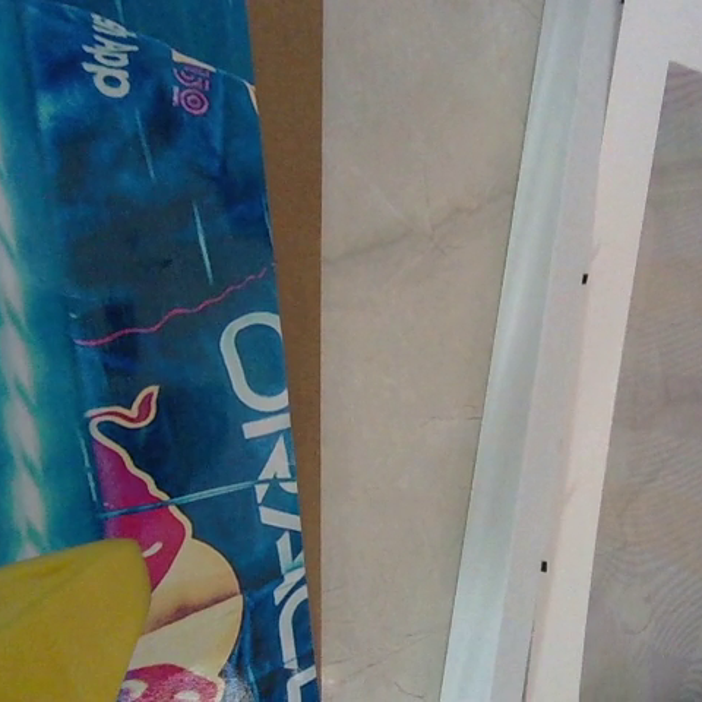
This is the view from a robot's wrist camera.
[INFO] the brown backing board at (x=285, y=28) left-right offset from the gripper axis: 43 mm to the left.
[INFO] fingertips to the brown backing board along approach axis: 128 mm.
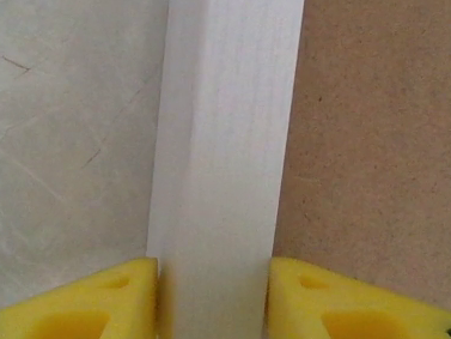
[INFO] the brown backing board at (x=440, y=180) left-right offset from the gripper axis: 62 mm to the right.
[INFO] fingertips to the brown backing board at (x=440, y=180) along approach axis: 37 mm.
